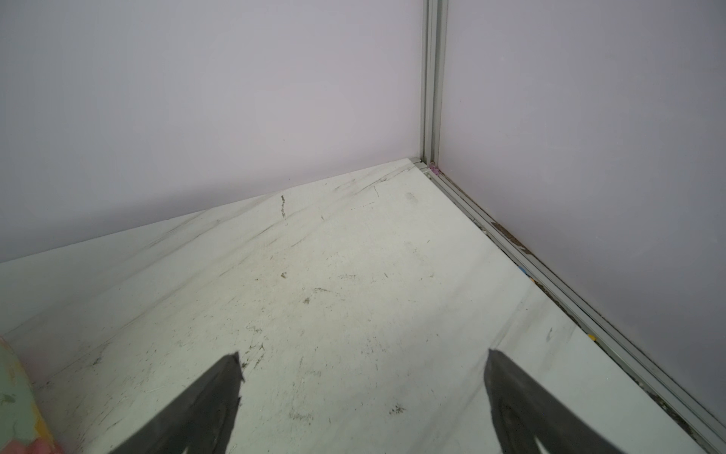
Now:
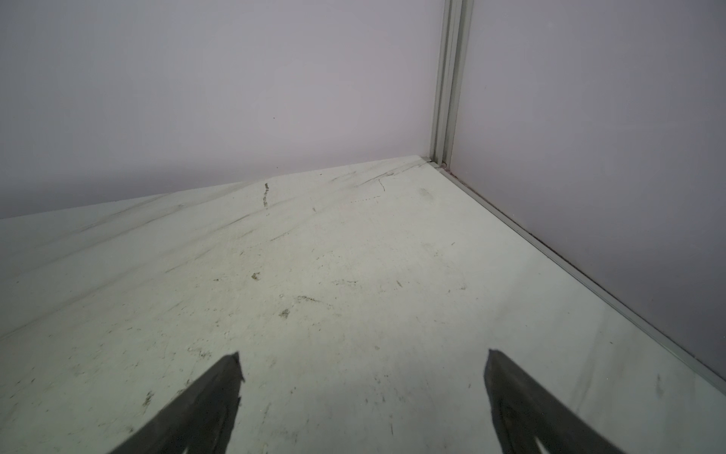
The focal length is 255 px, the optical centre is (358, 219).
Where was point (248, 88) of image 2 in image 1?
[262, 119]
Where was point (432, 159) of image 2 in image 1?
[422, 159]
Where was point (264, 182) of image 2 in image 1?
[281, 194]
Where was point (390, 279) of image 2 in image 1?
[379, 272]
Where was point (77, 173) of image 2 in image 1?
[136, 200]
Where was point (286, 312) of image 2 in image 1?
[307, 300]
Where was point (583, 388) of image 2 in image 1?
[499, 339]
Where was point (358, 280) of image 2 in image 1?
[356, 274]
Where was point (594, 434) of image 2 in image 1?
on the gripper
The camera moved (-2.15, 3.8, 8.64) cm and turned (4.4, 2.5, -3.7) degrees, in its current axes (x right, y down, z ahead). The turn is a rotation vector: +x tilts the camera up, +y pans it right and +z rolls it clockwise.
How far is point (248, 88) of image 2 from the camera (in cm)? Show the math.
Same point in image 1: (262, 119)
Lens distortion: small, but non-square pixels can throw off triangulation
Depth by eye: about 38.3 cm
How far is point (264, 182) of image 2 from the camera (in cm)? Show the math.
Same point in image 1: (281, 194)
Lens distortion: small
With the camera's turn undone = (281, 194) rotated by (-4.4, -2.5, 3.7) degrees = (270, 208)
Disparity in y = 208 - 182 = 26 px
Pixels from centre = 208 - 219 = -11 px
Depth = (focal length * move down - pixels from centre * move ahead) / disparity = (255 * 3.8 - (-11) * 8.64) / 26 = (969 - (-95.04)) / 26 = 1064.04 / 26 = 40.9 cm
